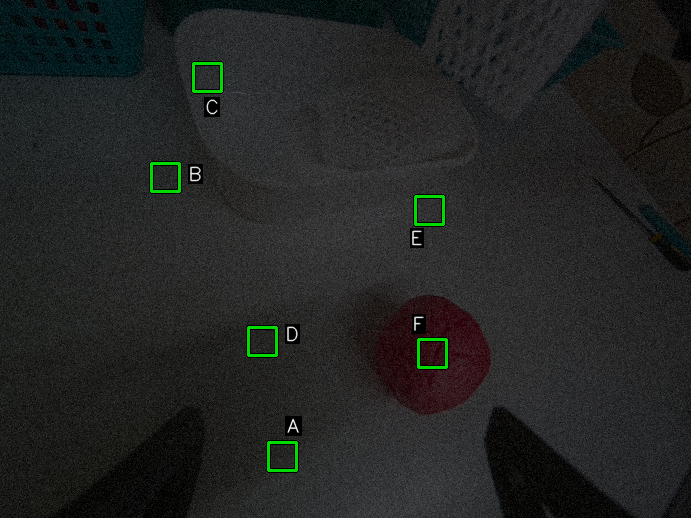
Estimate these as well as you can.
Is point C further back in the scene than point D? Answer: Yes
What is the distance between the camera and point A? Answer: Around 17.6 centimeters
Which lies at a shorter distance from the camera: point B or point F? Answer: Point F
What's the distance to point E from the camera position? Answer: Around 30.2 centimeters
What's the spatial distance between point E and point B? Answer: Around 23.9 centimeters
